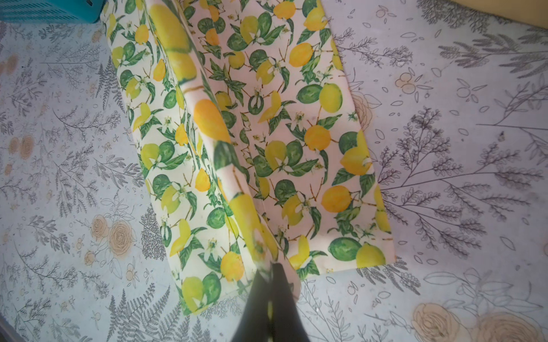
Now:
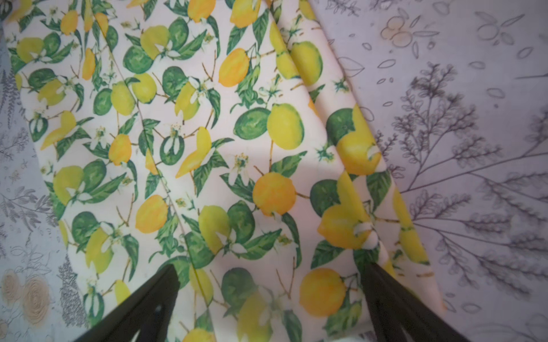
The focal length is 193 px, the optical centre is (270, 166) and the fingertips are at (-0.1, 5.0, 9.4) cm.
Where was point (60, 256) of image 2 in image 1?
[142, 208]
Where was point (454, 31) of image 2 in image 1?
[443, 88]
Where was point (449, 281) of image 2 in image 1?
[421, 244]
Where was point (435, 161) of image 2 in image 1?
[421, 170]
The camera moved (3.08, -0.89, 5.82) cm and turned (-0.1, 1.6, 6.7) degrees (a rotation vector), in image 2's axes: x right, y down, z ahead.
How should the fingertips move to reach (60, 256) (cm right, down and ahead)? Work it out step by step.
Match in image 1: (142, 208)
Lens distortion: small
Corrected for the turn = (142, 208) rotated by (0.1, -1.6, -6.7) degrees = (140, 224)
Parallax in x = 140 - 60 = 80 px
Pixels from centre = 140 - 270 = -130 px
Depth = (focal length * move right - pixels from centre * move ahead) / parallax = (193 * 3.08 - (-130) * 5.82) / 80 = (594.44 - (-756.6)) / 80 = 1351.04 / 80 = 16.9 cm
Right of the camera ~ -18.6 cm
Down from the camera ~ 7.4 cm
Offset = (right, down, depth) - fingertips = (-18.6, 7.4, 16.9) - (-0.1, 5.0, 9.4) = (-18.5, 2.4, 7.5) cm
Between the fingers? no
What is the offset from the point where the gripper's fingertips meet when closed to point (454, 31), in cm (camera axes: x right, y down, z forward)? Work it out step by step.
Match in image 1: (443, 88)
Lens distortion: small
Corrected for the turn = (443, 88) rotated by (0.1, -1.6, -6.7) degrees = (424, 71)
Parallax in y = 71 - 31 = 40 px
Pixels from centre = 71 - 166 = -95 px
Depth = (focal length * move down - pixels from centre * move ahead) / parallax = (193 * (-0.89) - (-95) * 5.82) / 40 = (-171.77 - (-552.9)) / 40 = 381.13 / 40 = 9.5 cm
Right of the camera ~ 9.1 cm
Down from the camera ~ -6.3 cm
Offset = (right, down, depth) - fingertips = (9.1, -6.3, 9.5) - (-0.1, 5.0, 9.4) = (9.2, -11.3, 0.1) cm
Between the fingers? no
